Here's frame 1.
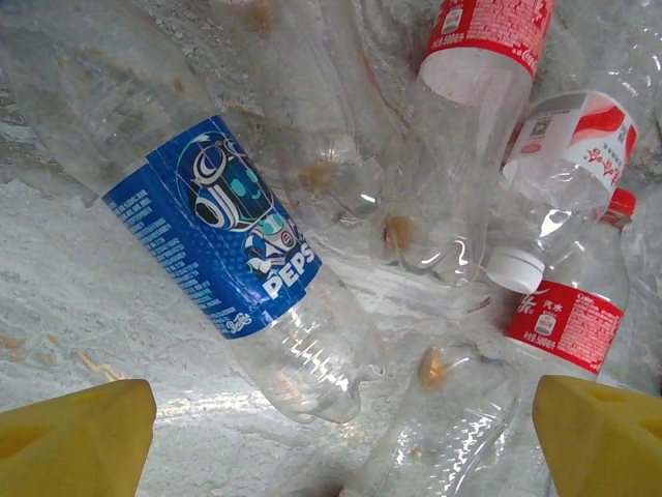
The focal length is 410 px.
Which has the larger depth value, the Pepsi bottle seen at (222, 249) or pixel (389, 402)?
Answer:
pixel (389, 402)
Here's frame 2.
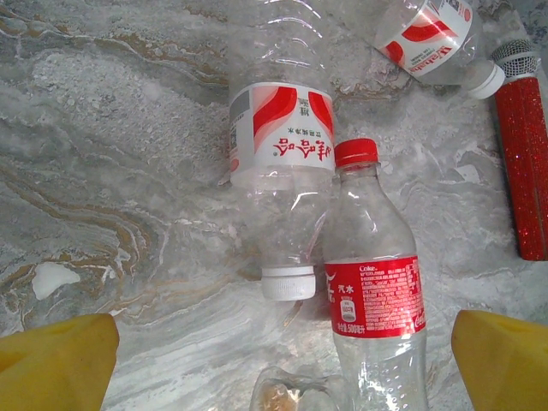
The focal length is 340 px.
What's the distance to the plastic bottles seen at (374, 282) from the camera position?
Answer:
0.202 metres
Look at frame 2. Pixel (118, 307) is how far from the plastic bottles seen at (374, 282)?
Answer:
0.150 metres
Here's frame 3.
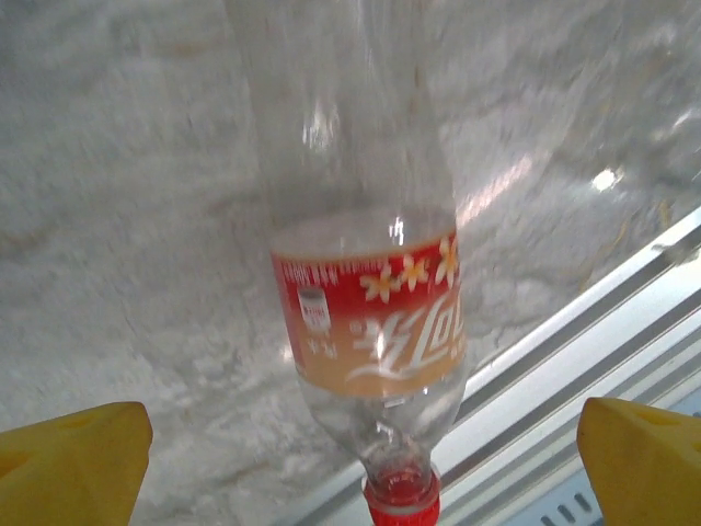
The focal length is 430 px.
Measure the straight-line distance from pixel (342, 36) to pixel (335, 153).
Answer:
0.042 metres
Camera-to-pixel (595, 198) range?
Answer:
0.184 metres
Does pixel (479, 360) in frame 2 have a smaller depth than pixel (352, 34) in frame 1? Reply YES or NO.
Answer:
YES
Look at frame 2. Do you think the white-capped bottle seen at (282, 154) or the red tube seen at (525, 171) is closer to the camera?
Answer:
the white-capped bottle
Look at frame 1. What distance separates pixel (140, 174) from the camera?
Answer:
0.144 metres
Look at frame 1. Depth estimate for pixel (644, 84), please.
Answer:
0.249 metres
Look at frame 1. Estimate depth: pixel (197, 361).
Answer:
0.211 metres
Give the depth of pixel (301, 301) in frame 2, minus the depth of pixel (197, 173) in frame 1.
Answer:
0.093 metres
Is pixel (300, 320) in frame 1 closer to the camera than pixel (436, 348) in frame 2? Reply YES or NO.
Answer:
YES
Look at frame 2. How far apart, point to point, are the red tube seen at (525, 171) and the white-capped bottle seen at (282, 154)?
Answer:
0.295 metres
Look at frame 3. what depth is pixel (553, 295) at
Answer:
0.196 metres
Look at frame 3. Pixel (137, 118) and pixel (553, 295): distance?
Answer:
0.187 metres
